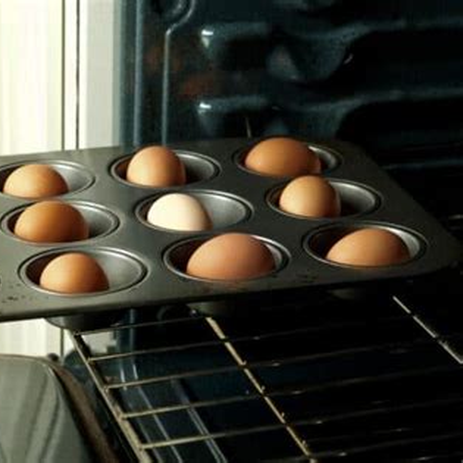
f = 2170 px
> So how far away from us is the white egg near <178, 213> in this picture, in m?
1.4 m.
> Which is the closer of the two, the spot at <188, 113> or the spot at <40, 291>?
The spot at <40, 291>.
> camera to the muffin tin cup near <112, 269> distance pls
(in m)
1.4 m.
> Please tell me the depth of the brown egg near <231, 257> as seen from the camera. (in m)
1.4 m.
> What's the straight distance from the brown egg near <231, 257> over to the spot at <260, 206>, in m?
0.1 m.
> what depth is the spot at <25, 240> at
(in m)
1.4 m.
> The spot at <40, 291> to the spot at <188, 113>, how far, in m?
0.3 m.
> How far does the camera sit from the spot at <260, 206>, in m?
1.5 m.
